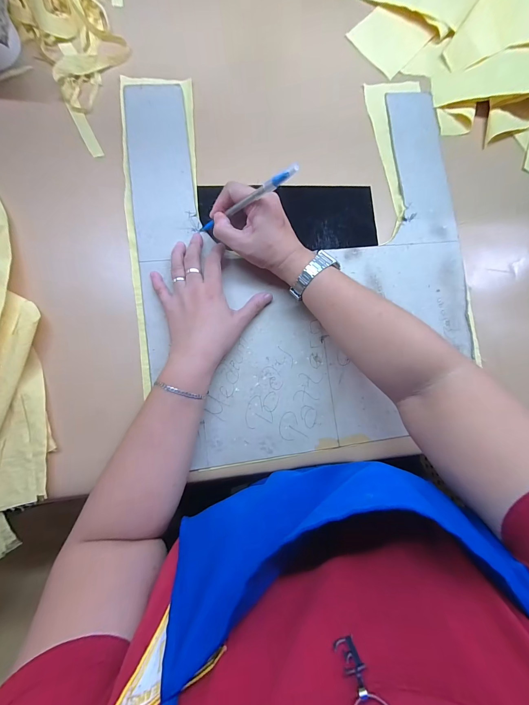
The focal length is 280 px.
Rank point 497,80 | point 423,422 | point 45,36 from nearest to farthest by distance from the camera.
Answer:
1. point 423,422
2. point 45,36
3. point 497,80

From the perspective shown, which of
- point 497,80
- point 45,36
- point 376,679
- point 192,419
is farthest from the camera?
point 497,80

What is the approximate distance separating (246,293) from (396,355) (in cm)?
19.7

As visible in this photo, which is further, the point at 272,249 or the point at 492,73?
the point at 492,73

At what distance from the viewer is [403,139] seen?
41.2cm

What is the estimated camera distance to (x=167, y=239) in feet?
1.176

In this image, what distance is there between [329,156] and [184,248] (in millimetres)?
267

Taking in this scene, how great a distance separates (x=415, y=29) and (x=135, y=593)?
0.781 metres

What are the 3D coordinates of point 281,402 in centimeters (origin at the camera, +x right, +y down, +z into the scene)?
(2.1, 6.4, 35.8)

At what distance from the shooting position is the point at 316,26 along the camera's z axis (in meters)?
0.421

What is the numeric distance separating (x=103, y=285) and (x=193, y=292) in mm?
116

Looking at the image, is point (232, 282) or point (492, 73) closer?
point (232, 282)

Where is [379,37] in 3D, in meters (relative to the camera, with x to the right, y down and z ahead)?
(0.173, -0.474, 0.423)

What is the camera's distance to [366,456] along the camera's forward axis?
1.204ft

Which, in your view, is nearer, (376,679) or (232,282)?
(376,679)

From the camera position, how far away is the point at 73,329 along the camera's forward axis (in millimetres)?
334

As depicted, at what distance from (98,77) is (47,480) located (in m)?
0.493

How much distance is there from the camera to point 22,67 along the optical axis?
1.142ft

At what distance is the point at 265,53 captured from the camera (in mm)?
412

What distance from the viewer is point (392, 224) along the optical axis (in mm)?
401

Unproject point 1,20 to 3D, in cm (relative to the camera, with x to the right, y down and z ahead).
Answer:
(-26.7, -33.6, 28.5)

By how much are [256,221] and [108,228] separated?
18.8 cm

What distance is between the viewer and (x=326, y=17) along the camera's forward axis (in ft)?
1.382
